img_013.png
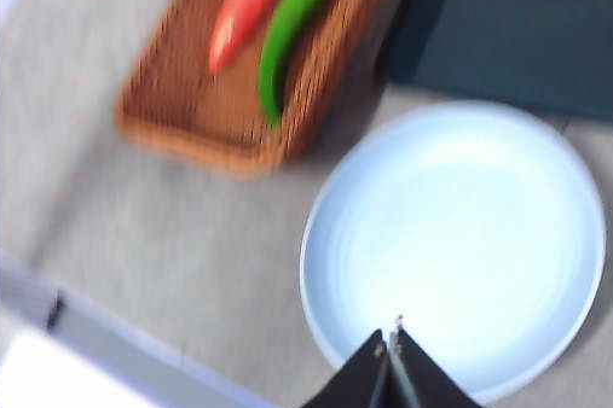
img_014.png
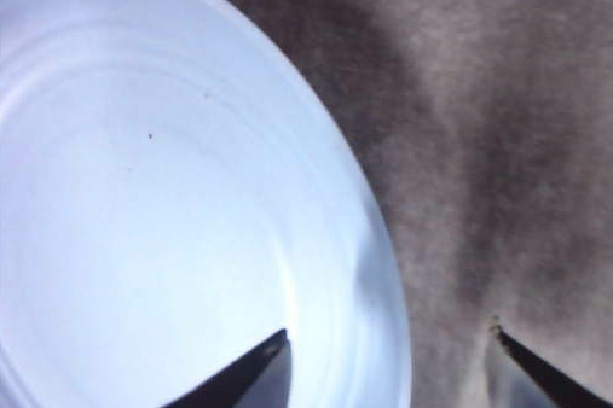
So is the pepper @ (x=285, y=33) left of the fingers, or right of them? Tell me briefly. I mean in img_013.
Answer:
Hmm, left.
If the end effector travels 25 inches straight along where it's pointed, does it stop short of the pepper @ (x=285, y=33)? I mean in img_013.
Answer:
No
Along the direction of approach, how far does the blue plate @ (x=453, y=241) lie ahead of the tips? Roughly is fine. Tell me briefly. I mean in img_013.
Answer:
Estimated 9 inches.
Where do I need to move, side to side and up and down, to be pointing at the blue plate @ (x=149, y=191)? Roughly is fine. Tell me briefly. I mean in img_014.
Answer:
Jog 3 inches to the left and 1 inch up.
